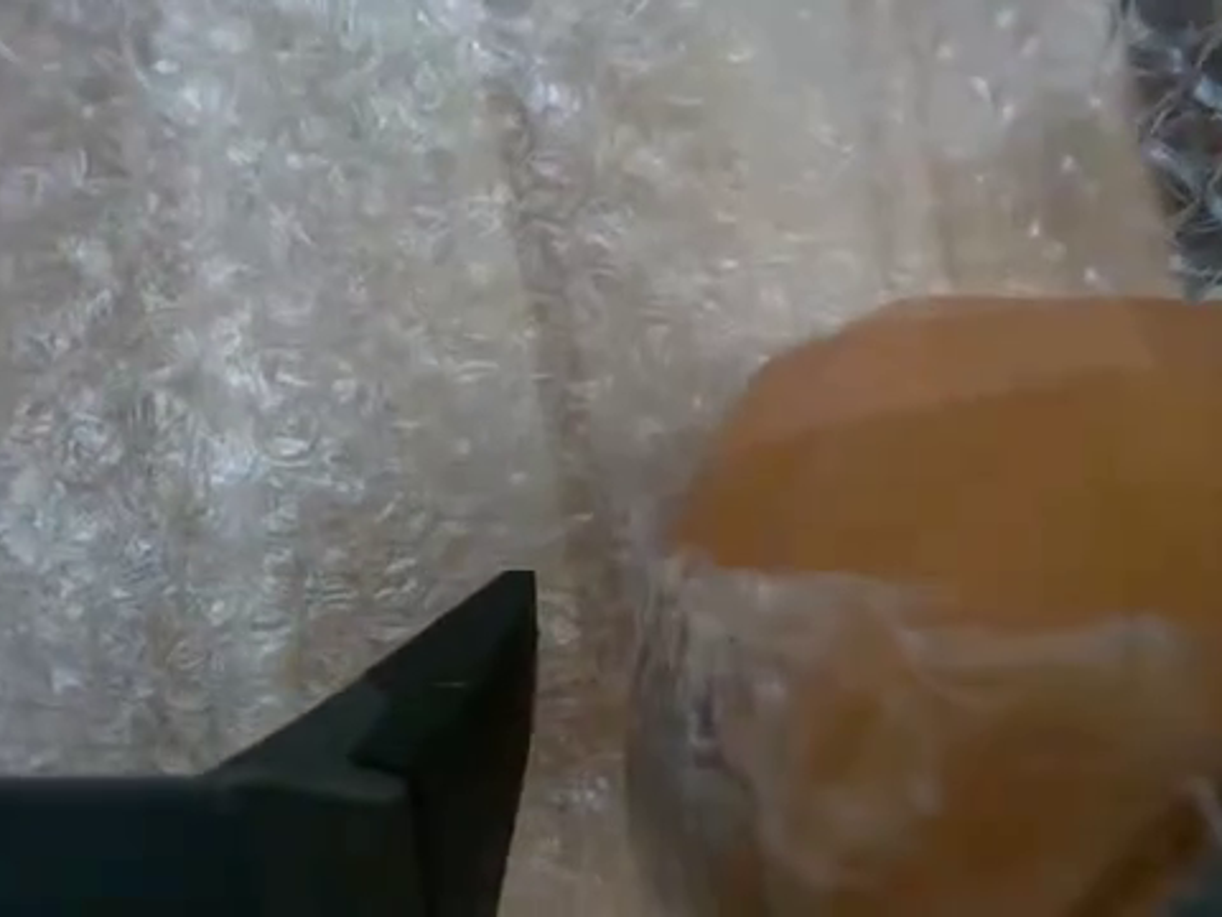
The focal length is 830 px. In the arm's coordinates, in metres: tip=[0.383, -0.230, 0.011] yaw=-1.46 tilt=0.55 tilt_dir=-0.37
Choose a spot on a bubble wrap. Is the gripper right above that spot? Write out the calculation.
Bubble wrap: pixel (294, 291)
Spot straight below the gripper: (623, 603)
Error right in the picture ≈ -0.052 m
Error up in the picture ≈ 0.047 m
Picture right, in the arm's axes = (cos(yaw), sin(yaw)) = (cos(-1.46), sin(-1.46)) = (0.111, -0.994)
Picture up, in the arm's axes = (-sin(yaw), cos(yaw)) = (0.994, 0.111)
Move = error right · picture right + error up · picture up = -0.052 · (0.111, -0.994) + 0.047 · (0.994, 0.111) = (0.041, 0.057) m
Goal = tip + move = (0.383, -0.230) + (0.041, 0.057) = (0.424, -0.173) m
Distance to move = √(0.041² + 0.057²) = 0.070 m
Lined up (within 0.02 m)? 0.070 ≥ 0.02, so no
